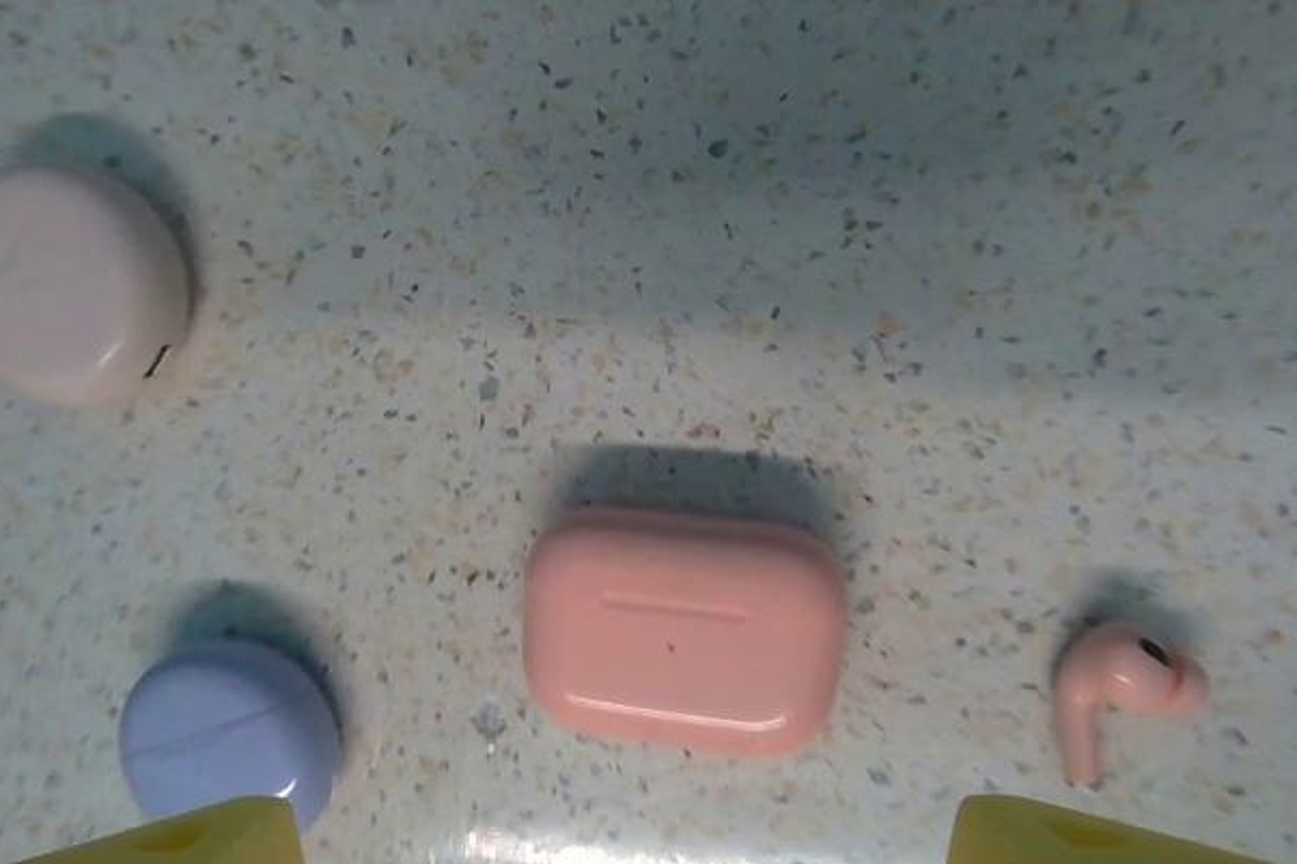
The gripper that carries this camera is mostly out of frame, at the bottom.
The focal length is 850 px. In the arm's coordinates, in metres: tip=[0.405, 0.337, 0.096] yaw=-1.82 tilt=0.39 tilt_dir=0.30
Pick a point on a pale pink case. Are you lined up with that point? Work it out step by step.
Pale pink case: pixel (677, 630)
Going straight down, the gripper lands at: (690, 676)
Error right in the image ≈ -0.002 m
Error up in the image ≈ 0.008 m
Image right, in the arm's axes = (cos(yaw), sin(yaw)) = (cos(-1.82), sin(-1.82)) = (-0.247, -0.969)
Image up, in the arm's axes = (-sin(yaw), cos(yaw)) = (0.969, -0.247)
Move = error right × image right + error up × image up = -0.002 × (-0.247, -0.969) + 0.008 × (0.969, -0.247) = (0.008, 0.000) m
Target = tip + move = (0.405, 0.337) + (0.008, 0.000) = (0.413, 0.337) m
Distance to move = √(0.008² + 0.000²) = 0.008 m
Lined up (within 0.02 m)? 0.008 < 0.02, so yes
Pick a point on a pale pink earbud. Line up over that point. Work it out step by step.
Pale pink earbud: pixel (1117, 666)
Going straight down, the gripper lands at: (690, 676)
Error right in the image ≈ 0.072 m
Error up in the image ≈ 0.002 m
Image right, in the arm's axes = (cos(yaw), sin(yaw)) = (cos(-1.82), sin(-1.82)) = (-0.247, -0.969)
Image up, in the arm's axes = (-sin(yaw), cos(yaw)) = (0.969, -0.247)
Move = error right × image right + error up × image up = 0.072 × (-0.247, -0.969) + 0.002 × (0.969, -0.247) = (-0.016, -0.070) m
Target = tip + move = (0.405, 0.337) + (-0.016, -0.070) = (0.389, 0.267) m
Distance to move = √((-0.016)² + (-0.070)²) = 0.072 m
Lined up to begin with (within 0.02 m)? 0.072 ≥ 0.02, so no
